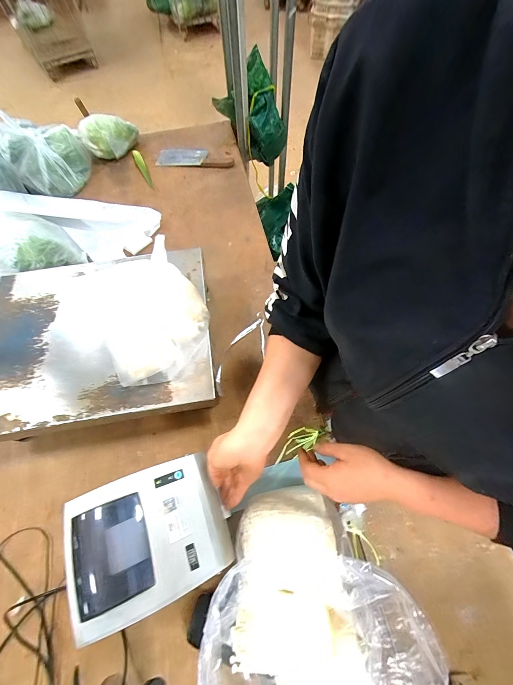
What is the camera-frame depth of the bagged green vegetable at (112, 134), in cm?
101.2
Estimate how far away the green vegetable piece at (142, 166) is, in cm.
101.2
